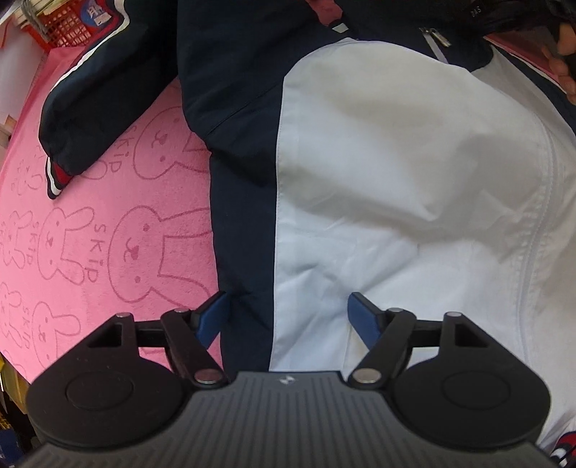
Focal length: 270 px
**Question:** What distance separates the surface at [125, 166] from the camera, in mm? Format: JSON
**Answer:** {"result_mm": 197}

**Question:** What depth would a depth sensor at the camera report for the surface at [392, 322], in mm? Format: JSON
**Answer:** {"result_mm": 91}

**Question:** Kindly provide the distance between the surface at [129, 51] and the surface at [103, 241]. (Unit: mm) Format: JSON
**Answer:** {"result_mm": 167}

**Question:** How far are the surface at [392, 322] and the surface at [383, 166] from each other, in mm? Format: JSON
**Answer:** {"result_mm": 105}

